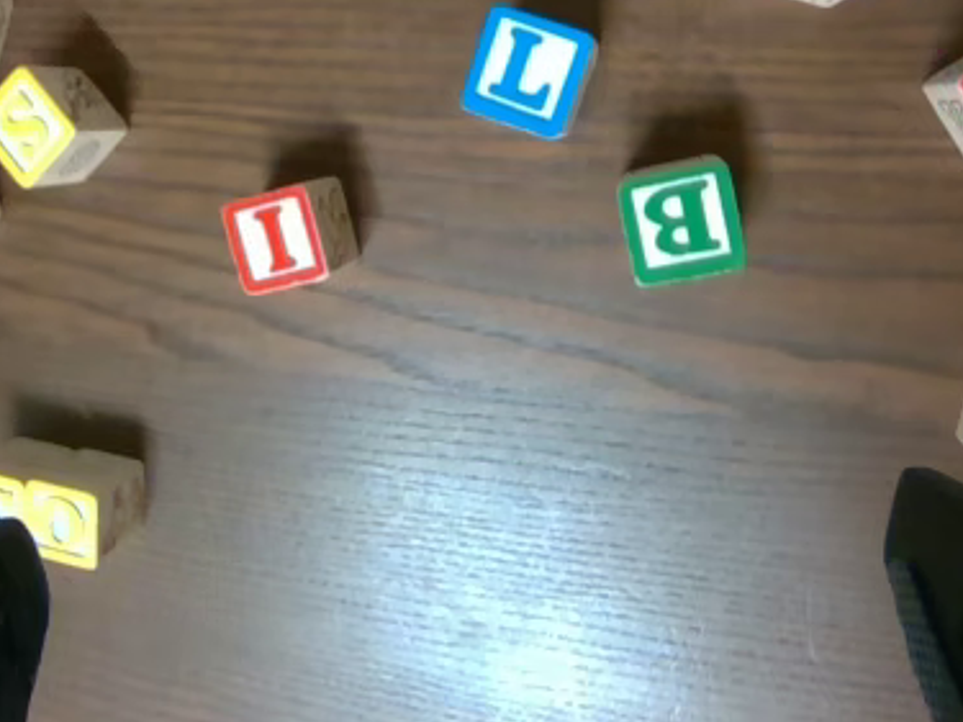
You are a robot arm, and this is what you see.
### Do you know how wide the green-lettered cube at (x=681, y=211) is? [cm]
I'd estimate 3.0 cm.

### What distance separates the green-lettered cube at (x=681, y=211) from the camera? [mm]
Estimated at 225 mm.

